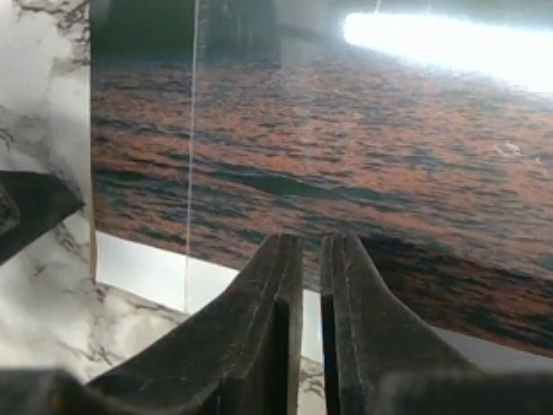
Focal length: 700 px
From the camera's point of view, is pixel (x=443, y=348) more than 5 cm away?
Yes
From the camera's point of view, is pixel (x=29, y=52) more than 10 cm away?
Yes
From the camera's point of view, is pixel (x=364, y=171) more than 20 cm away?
No
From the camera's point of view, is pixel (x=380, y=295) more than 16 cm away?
No
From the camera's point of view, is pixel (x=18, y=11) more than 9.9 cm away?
Yes
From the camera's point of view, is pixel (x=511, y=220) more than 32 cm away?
No
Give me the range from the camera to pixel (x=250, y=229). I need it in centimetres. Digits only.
17.8
